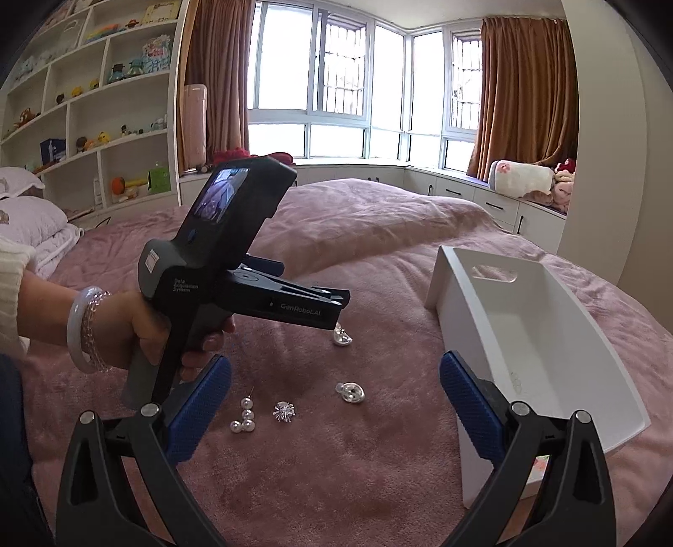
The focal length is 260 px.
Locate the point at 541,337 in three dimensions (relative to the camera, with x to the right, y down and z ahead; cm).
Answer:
(28.9, 8.2, 27.4)

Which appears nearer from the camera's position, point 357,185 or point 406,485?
point 406,485

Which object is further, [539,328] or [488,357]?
[539,328]

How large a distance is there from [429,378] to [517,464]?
223mm

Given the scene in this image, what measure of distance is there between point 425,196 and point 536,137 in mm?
1574

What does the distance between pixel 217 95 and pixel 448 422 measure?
6.813 ft

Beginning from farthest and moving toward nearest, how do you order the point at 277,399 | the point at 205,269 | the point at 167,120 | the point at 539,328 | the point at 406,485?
the point at 167,120 > the point at 539,328 > the point at 277,399 > the point at 406,485 > the point at 205,269

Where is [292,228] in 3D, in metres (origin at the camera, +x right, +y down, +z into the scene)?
(-0.086, -0.101, 0.499)

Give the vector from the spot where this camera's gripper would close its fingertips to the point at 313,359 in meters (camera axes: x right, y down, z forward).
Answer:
(-0.026, 0.049, 0.138)

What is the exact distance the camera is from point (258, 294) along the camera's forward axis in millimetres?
152

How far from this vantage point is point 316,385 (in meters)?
0.245

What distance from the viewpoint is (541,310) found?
28.4cm

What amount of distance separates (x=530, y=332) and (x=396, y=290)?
22.5 centimetres

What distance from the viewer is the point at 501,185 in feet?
4.376

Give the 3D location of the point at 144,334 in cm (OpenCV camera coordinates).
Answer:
(-12.1, 3.4, 12.7)

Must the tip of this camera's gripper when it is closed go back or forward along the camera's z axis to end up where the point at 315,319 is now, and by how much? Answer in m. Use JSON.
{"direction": "forward", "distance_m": 0.042}

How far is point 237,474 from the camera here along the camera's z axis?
0.158 m

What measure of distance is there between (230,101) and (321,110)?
3.089 feet

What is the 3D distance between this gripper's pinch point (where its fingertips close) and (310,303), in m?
0.047

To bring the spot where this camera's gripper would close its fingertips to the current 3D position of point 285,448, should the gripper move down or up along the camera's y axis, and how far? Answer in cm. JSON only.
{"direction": "down", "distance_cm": 10.9}

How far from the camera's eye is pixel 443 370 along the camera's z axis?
0.358ft

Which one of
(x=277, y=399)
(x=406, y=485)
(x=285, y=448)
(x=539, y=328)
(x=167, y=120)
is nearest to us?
(x=406, y=485)

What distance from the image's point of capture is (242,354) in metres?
0.263

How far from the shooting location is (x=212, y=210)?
0.503 feet

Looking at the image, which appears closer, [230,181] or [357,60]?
[230,181]

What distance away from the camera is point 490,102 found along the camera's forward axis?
1489 millimetres

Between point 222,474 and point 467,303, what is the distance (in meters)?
0.263
